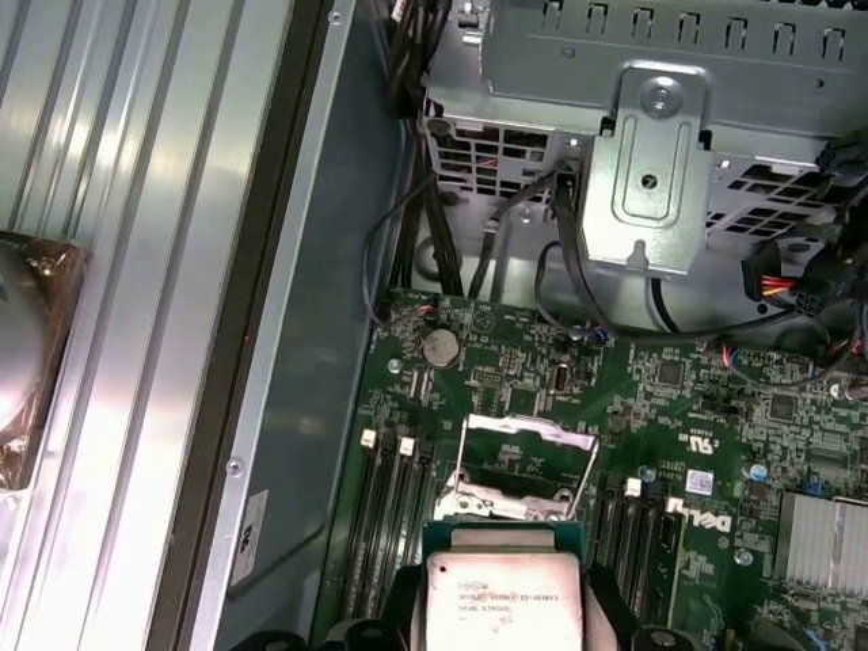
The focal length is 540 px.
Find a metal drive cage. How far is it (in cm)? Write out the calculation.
Pixel: (651, 151)
Edge pixels: (427, 136), (844, 136)
Apparent size = 844 - 427 = 417 px
Real size ≈ 16.6 cm
Depth = focal length · real size / apparent size = 540 · 16.6 / 417 = 21.5 cm
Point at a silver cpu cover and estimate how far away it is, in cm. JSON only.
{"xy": [532, 429], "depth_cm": 28.0}
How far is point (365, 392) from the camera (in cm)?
29.5
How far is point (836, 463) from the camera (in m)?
0.277
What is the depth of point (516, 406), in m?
0.290
